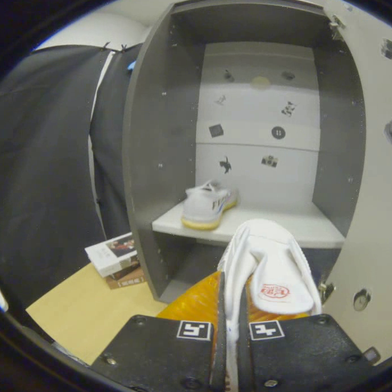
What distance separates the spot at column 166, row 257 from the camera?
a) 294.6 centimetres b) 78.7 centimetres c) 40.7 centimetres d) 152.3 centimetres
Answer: c
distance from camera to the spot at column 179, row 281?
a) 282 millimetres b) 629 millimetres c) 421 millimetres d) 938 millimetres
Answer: c
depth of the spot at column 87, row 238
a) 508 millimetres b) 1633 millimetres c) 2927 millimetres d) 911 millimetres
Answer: d
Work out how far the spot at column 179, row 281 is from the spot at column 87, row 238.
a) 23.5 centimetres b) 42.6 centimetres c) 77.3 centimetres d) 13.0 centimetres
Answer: c
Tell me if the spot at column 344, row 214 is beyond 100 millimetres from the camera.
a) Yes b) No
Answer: a
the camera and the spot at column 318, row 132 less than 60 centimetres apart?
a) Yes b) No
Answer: a
